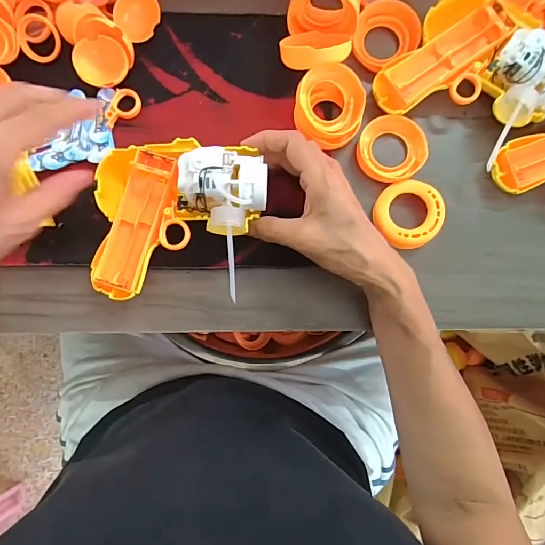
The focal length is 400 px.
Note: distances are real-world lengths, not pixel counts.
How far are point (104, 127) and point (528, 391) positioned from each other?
71.9 centimetres

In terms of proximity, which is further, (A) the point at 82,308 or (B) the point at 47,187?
(A) the point at 82,308

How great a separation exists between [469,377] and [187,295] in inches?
24.76

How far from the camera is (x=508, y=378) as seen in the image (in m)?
0.723

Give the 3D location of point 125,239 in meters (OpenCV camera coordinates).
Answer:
(-0.120, -0.026, 0.321)

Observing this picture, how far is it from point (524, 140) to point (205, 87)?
28.1 centimetres

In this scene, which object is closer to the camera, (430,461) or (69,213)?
(430,461)

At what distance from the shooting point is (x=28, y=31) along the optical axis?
356 millimetres

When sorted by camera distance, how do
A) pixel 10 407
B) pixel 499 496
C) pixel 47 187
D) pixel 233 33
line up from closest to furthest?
pixel 47 187 → pixel 499 496 → pixel 233 33 → pixel 10 407

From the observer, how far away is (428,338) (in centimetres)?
29.6

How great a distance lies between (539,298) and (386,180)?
173 mm

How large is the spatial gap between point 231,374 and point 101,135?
0.901 ft

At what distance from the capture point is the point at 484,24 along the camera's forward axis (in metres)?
0.358

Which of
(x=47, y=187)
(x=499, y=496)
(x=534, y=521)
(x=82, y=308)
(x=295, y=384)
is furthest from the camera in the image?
(x=534, y=521)

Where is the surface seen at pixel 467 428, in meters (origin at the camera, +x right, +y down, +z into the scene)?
(0.146, 0.118, 0.298)

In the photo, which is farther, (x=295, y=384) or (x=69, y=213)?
(x=295, y=384)

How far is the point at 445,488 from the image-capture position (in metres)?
0.298

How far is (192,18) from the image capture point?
1.234 ft

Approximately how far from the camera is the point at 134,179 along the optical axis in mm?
321

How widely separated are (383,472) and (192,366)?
0.260 m

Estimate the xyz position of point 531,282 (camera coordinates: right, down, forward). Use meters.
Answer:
(0.227, 0.010, 0.360)

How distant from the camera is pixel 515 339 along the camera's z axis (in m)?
0.656

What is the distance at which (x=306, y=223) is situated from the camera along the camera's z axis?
0.983 feet
